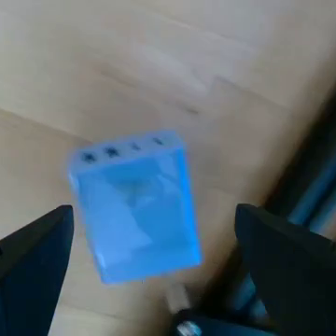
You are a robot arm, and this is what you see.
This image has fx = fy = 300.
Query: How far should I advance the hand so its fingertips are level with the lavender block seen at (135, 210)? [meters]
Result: 0.012 m
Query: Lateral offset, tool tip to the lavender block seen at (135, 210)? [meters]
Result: 0.008 m left
